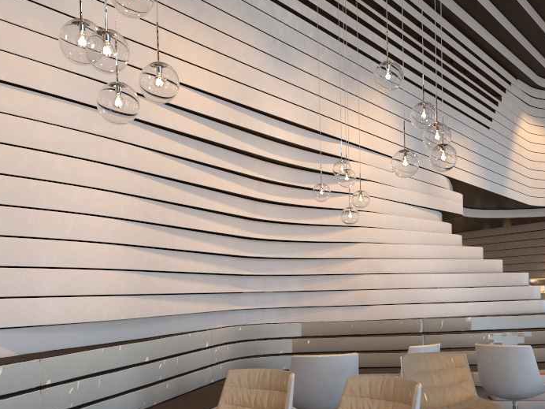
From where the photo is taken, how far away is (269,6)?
6.72m

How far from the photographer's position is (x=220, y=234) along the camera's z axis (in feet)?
21.6

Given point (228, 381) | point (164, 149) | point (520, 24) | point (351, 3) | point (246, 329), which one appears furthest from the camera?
point (520, 24)

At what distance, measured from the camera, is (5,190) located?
419cm

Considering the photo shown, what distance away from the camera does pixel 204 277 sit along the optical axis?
20.8ft

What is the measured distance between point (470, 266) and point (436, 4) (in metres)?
3.84

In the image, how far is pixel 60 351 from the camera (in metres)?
4.33

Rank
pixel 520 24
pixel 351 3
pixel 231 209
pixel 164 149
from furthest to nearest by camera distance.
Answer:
pixel 520 24 > pixel 351 3 > pixel 231 209 > pixel 164 149

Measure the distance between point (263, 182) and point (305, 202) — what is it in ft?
2.33

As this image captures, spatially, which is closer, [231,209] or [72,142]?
[72,142]

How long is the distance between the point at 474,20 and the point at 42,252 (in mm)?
8823

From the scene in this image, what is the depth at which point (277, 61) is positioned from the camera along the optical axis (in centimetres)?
675

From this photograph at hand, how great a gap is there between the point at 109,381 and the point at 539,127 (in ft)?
39.5

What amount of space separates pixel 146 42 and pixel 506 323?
17.4 ft

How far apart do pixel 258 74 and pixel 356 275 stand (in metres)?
2.65

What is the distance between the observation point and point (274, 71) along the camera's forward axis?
6685 millimetres

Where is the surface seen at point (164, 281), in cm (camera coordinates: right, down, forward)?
(-87, 62, 561)

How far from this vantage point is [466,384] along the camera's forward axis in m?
5.06

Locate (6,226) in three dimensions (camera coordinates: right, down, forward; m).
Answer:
(-1.56, 0.13, 4.16)

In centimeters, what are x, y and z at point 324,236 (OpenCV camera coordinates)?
(58, 35, 774)

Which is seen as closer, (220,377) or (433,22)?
(220,377)

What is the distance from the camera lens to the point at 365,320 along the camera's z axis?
7.90 metres

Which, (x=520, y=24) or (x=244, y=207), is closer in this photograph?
(x=244, y=207)
